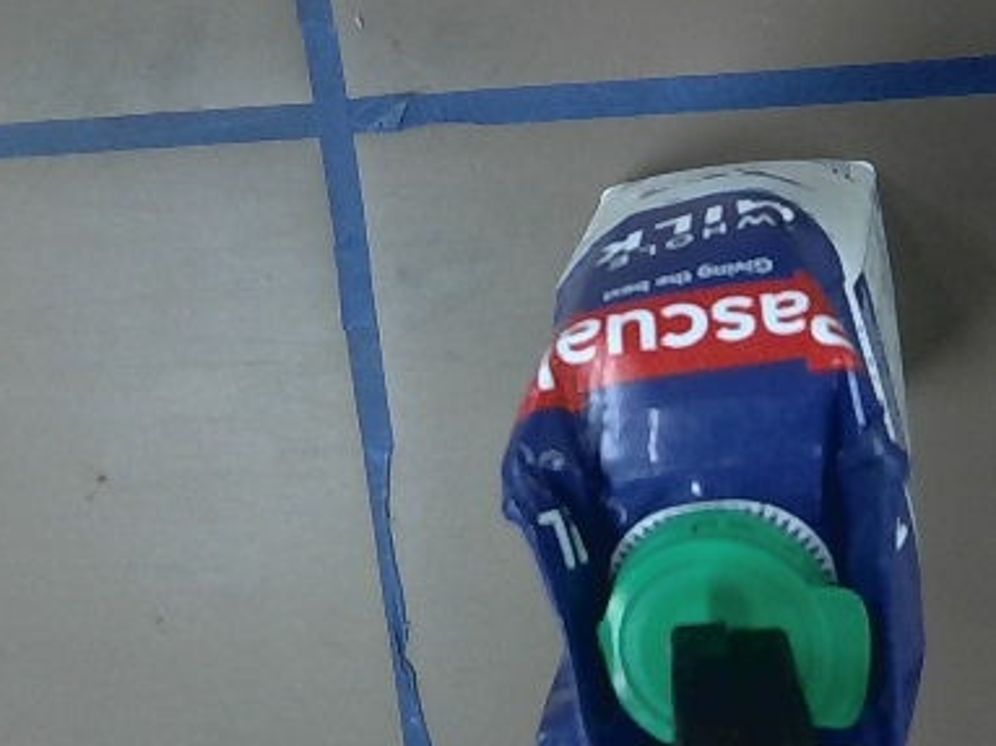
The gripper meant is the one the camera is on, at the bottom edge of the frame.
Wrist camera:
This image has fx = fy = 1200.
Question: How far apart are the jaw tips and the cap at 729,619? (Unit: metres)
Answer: 0.016

